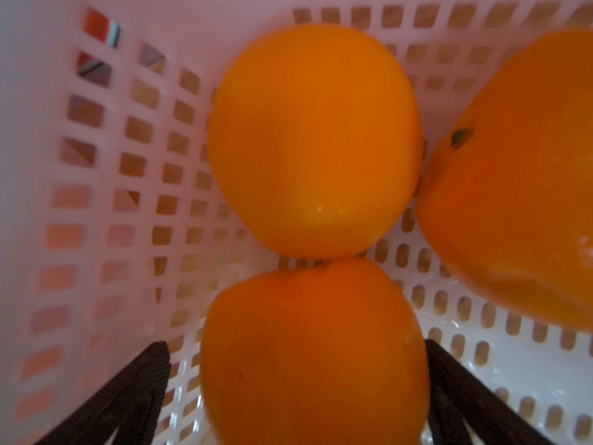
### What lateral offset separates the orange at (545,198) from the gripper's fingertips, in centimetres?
Something like 5.4 centimetres right.

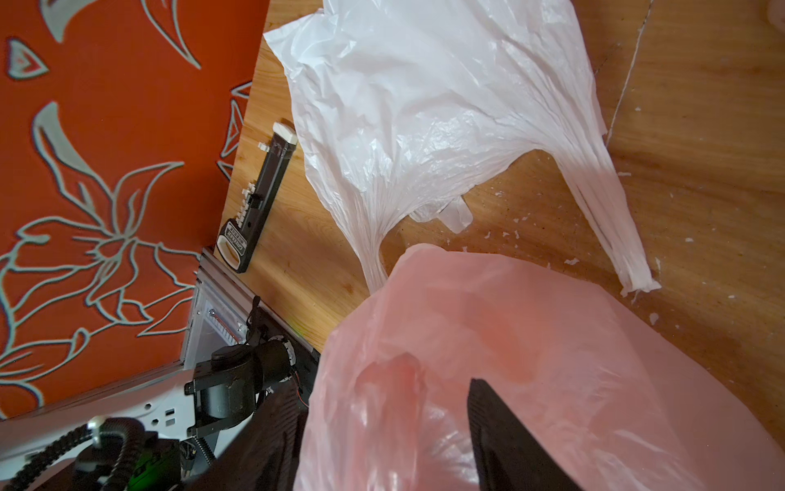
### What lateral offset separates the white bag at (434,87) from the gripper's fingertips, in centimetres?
Something like 5.6 centimetres right.

